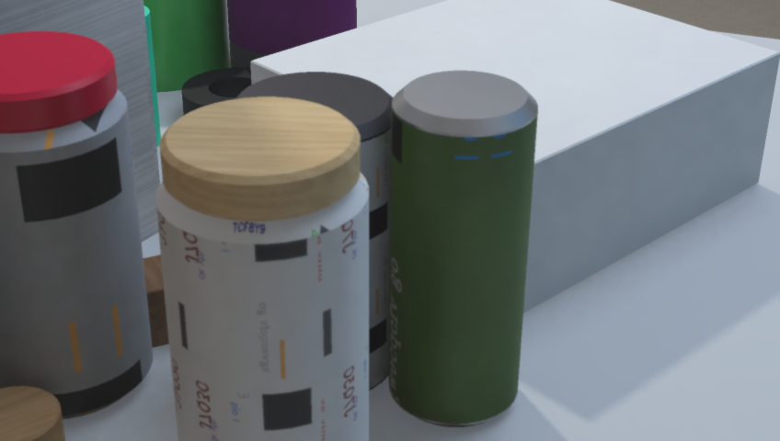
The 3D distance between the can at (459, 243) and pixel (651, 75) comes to 213mm.
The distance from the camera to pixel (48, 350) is 469mm.
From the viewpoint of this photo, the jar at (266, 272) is 364mm away.
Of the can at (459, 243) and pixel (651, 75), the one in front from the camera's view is the can at (459, 243).
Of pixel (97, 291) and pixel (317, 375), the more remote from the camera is pixel (97, 291).
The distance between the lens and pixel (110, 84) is 449mm.
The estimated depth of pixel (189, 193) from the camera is 362mm.
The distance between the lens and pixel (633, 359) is 532mm.
